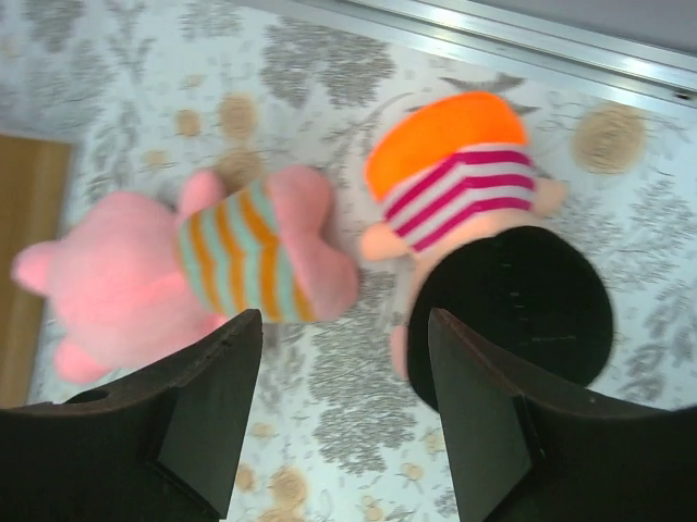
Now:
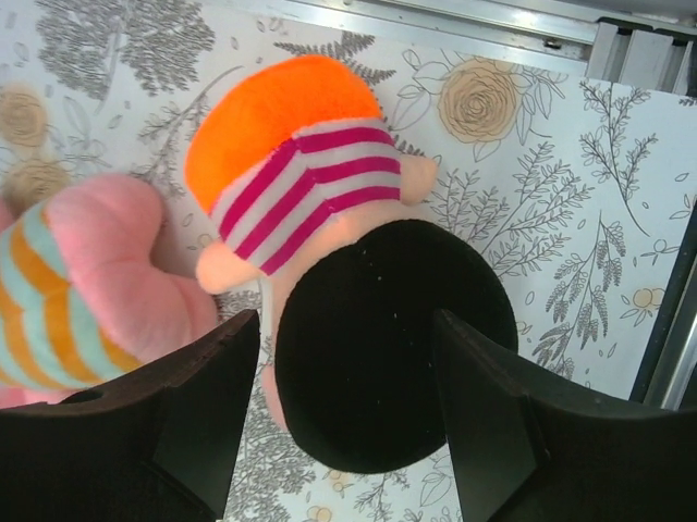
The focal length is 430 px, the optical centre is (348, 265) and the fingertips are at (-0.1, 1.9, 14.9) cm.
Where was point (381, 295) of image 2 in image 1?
[507, 279]
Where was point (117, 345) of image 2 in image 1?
[302, 291]
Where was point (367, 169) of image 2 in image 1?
[510, 183]
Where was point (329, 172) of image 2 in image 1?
[480, 181]
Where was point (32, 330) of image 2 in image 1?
[248, 269]
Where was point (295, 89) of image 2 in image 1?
[465, 116]
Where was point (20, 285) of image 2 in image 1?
[244, 236]
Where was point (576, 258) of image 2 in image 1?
[681, 284]
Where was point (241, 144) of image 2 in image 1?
[415, 152]
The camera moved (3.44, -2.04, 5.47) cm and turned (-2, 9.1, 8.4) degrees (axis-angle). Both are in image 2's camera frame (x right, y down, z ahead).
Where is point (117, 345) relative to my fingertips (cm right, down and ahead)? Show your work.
In image 1: (302, 291)
Lens distortion: small
Corrected for the turn = (302, 291) rotated by (2, -9.1, -8.4) degrees = (235, 288)
Parallax in x = 235 − 117 = 118 px
Pixels from centre = 235 − 348 = -113 px
Depth = (focal length × move right − pixels from centre × move ahead) / parallax = (430 × 3.44 − (-113) × 5.47) / 118 = (1479.2 − (-618.11)) / 118 = 2097.31 / 118 = 17.8 cm
Right of the camera = (x − centre x) × depth / focal length = (117 − 348) × 17.8 / 430 = -9.6 cm
Down from the camera = (y − centre y) × depth / focal length = (345 − 265) × 17.8 / 430 = 3.3 cm
From the fingertips = (right, down, depth) − fingertips = (-9.6, 3.3, 17.8) − (-0.1, 1.9, 14.9) = (-9.5, 1.4, 2.9) cm
Between the fingers? no
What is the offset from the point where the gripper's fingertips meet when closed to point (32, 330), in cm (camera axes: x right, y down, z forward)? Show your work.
In image 1: (248, 269)
Lens distortion: small
Corrected for the turn = (248, 269) rotated by (2, -9.1, -8.4) degrees = (174, 274)
Parallax in x = 174 − 32 = 142 px
Pixels from centre = 174 − 348 = -174 px
Depth = (focal length × move right − pixels from centre × move ahead) / parallax = (430 × 3.44 − (-174) × 5.47) / 142 = (1479.2 − (-951.78)) / 142 = 2430.98 / 142 = 17.1 cm
Right of the camera ≈ -12.8 cm
Down from the camera ≈ 2.6 cm
From the fingertips = (right, down, depth) − fingertips = (-12.8, 2.6, 17.1) − (-0.1, 1.9, 14.9) = (-12.7, 0.7, 2.2) cm
Between the fingers? no
